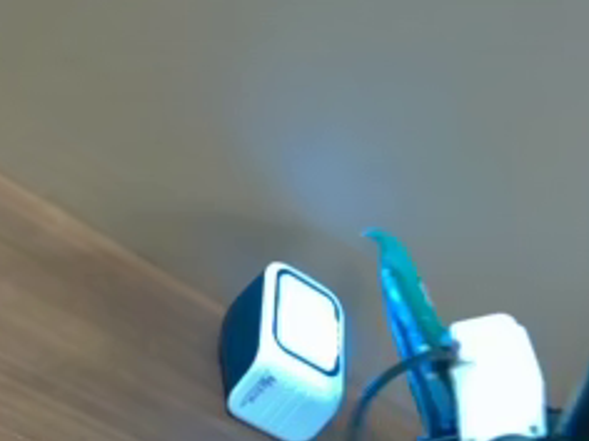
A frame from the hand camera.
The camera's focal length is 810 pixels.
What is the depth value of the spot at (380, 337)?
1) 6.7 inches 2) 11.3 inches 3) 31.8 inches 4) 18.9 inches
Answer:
3)
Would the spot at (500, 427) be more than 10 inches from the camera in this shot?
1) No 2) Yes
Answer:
2)
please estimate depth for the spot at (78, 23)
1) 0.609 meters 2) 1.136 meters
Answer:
1)
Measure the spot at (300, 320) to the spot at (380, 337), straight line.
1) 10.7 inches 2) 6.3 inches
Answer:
2)
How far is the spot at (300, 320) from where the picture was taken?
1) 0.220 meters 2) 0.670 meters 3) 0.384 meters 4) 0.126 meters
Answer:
2)
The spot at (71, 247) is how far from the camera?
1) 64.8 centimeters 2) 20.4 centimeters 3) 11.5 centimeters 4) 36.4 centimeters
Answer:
1)
